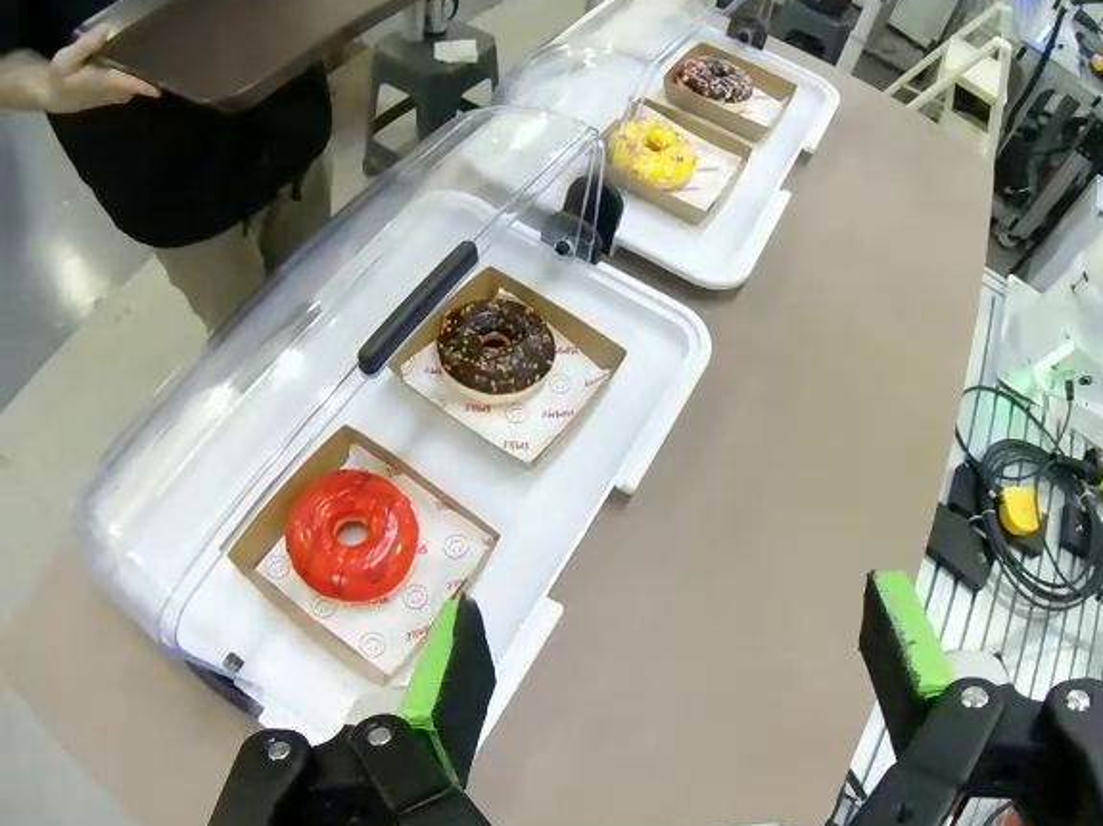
**Question:** What's the camera's distance to the yellow sprinkled donut at (649, 150) in cm? Digits only.
**Answer:** 68.1

**Question:** What distance is the white display tray at (215, 619) from the camera at in cm? Digits only.
**Answer:** 40.4

**Question:** Which has the larger distance to the camera, the red-glazed donut at (365, 572) or the chocolate donut at (495, 345)?
**Answer:** chocolate donut

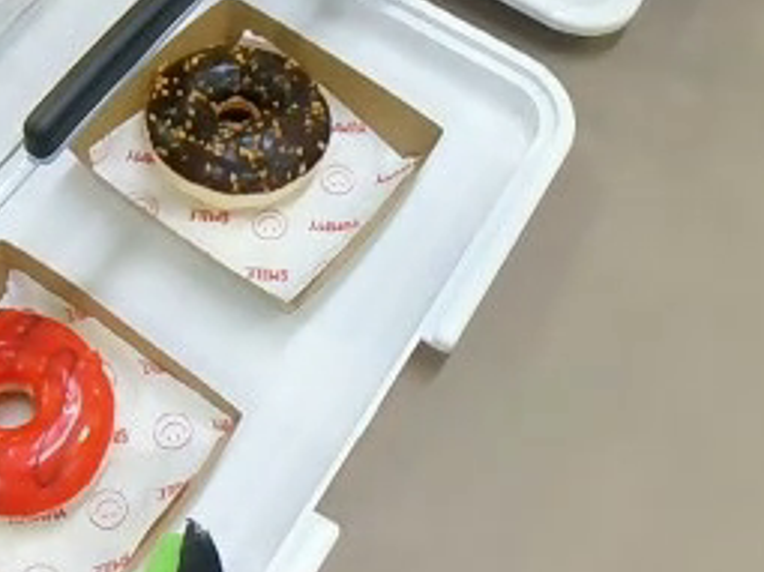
**Question:** What's the camera's distance to the chocolate donut at (235, 115) in cm? Digits only.
**Answer:** 52.9

**Question:** What distance is the white display tray at (310, 369) from the camera at in cm? Digits only.
**Answer:** 50.2

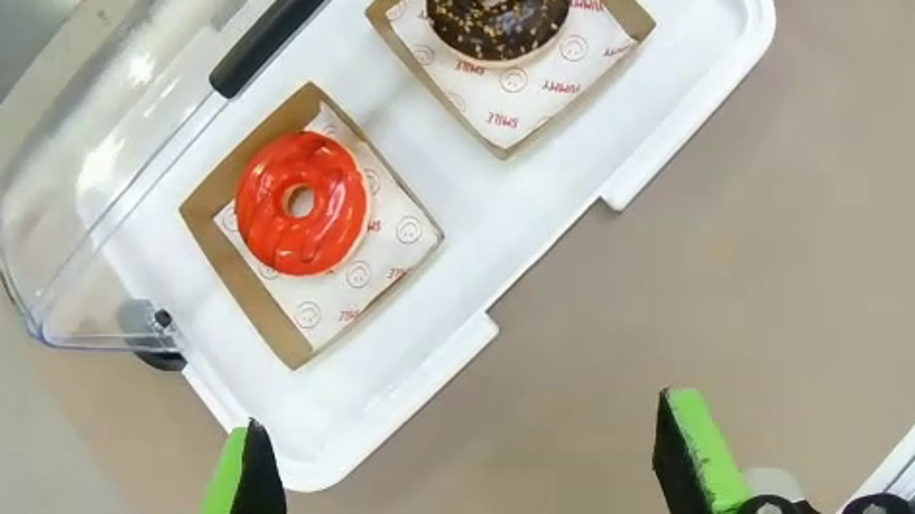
**Question:** What's the camera's distance to the white display tray at (327, 412) in cm? Digits only.
**Answer:** 43.5

**Question:** What distance is the red-glazed donut from the camera at in cm? Digits only.
**Answer:** 43.6

